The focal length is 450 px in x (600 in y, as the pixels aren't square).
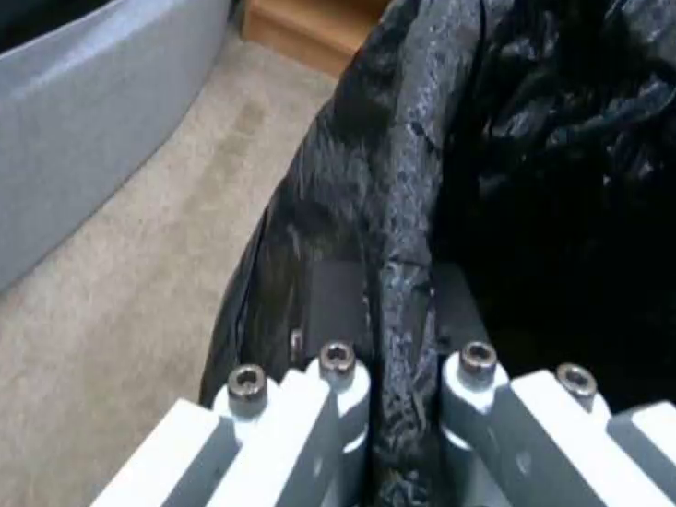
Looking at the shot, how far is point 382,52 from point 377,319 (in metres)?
0.06

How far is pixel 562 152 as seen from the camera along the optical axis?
17.5cm

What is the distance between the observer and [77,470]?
424mm

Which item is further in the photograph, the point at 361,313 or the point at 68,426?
the point at 68,426

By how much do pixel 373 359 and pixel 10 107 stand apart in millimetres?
485

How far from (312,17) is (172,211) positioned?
54.5 centimetres

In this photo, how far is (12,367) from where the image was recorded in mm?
461

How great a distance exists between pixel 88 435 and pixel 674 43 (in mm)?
501

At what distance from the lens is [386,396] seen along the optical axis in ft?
0.31

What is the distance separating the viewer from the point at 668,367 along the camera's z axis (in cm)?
21.7

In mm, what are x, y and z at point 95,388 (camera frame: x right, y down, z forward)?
(-255, 107, 472)

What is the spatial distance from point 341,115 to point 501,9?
53 millimetres

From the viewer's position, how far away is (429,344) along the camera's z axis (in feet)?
0.32

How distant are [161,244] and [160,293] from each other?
67 millimetres

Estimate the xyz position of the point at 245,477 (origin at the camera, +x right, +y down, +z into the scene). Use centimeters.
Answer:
(-1.4, 2.6, 6.8)

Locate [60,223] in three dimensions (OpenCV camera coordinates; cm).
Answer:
(-33.8, -2.7, 54.7)

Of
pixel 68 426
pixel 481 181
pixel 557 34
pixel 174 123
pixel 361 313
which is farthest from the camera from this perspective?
pixel 174 123

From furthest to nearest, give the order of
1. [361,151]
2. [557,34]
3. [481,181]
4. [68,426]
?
[68,426]
[481,181]
[557,34]
[361,151]

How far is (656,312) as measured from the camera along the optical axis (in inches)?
8.34

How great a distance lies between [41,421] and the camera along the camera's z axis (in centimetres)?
43.8

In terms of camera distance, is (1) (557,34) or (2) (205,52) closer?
(1) (557,34)

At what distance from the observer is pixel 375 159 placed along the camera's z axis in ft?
0.40
